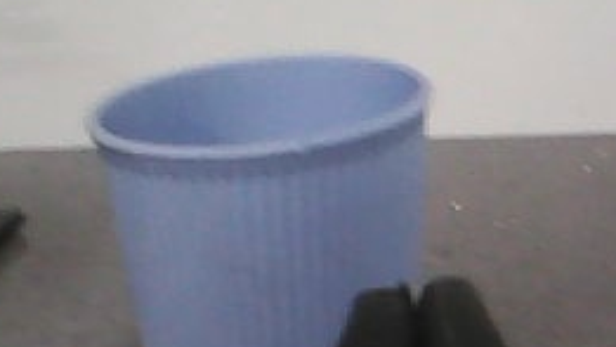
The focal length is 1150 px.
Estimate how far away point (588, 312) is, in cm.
39.6
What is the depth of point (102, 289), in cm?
44.1
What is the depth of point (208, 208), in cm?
25.1
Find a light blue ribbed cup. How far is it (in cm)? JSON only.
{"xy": [267, 173], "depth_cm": 24.9}
